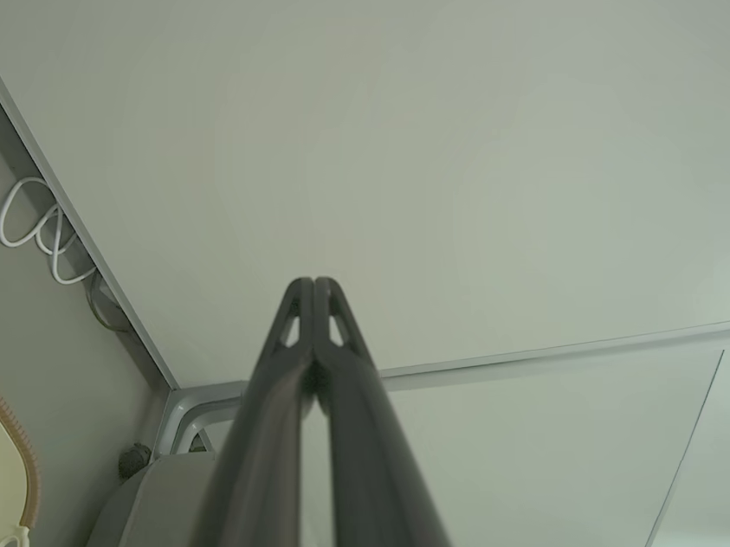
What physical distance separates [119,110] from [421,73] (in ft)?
1.376

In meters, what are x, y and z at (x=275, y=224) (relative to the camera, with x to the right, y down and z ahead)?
(-0.147, -0.081, 0.685)

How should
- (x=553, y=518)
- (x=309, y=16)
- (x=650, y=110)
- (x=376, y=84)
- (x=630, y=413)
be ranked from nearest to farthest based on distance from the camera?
1. (x=309, y=16)
2. (x=376, y=84)
3. (x=650, y=110)
4. (x=630, y=413)
5. (x=553, y=518)

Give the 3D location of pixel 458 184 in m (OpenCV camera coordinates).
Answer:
(0.143, -0.139, 0.674)

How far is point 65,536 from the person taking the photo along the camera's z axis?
0.616m

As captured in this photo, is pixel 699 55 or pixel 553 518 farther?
pixel 553 518

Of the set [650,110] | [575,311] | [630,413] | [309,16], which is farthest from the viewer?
[630,413]

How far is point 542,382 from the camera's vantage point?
96.7cm

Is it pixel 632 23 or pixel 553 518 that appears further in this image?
pixel 553 518

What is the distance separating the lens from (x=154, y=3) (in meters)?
0.487

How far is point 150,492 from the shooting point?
642mm

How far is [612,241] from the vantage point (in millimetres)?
765

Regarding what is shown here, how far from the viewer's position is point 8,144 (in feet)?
1.989

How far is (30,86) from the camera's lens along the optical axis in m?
0.523

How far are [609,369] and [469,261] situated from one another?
1.452ft

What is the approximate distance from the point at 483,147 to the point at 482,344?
0.418m

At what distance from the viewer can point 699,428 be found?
107.2 cm

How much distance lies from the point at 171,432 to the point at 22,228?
19.15 inches

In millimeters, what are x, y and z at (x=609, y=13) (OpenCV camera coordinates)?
(311, -332, 551)

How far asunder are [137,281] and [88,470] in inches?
13.24

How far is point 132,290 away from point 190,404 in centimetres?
30.9

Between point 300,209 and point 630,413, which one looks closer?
point 300,209

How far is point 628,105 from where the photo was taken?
625 millimetres
